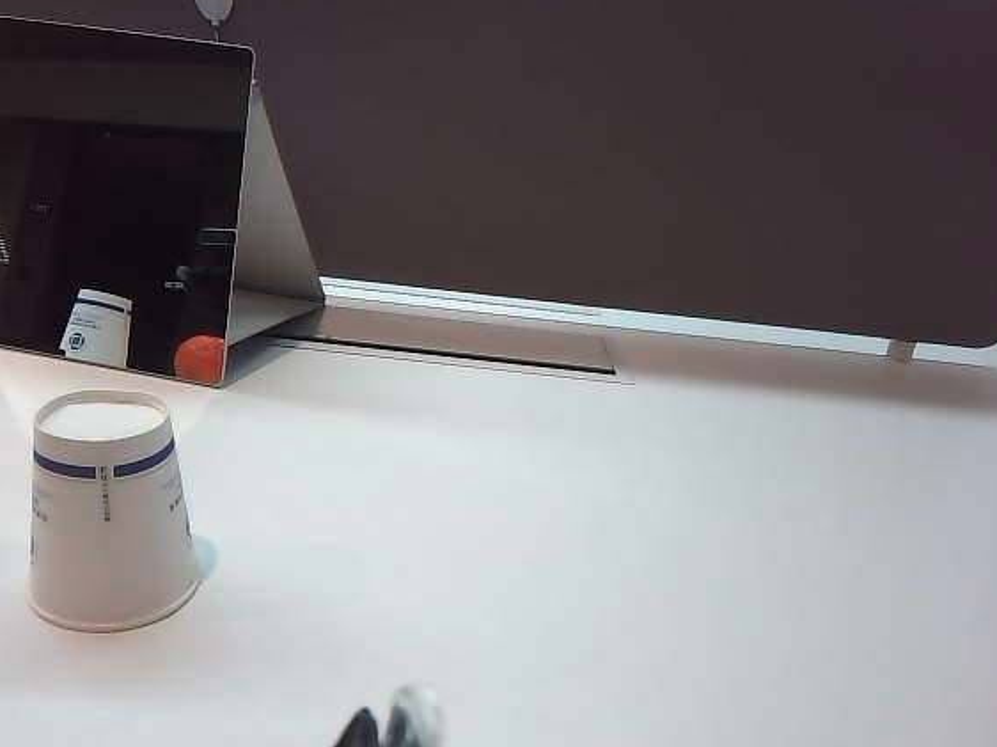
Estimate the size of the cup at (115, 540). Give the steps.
Actual size ≈ 10.3 cm
Edge pixels: (115, 393), (115, 630)
Size in pixels = 630 − 393 = 237 px
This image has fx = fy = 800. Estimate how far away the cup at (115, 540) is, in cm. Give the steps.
Distance from the camera = focal length × actual size ÷ size in pixels = 800 × 10.3 ÷ 237 = 34.8 cm
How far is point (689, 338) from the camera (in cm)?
81.0
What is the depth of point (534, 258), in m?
0.784
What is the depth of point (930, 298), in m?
0.798
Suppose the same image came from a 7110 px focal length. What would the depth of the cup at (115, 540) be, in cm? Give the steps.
Distance from the camera = focal length × actual size ÷ size in pixels = 7110 × 10.3 ÷ 237 = 309.0 cm
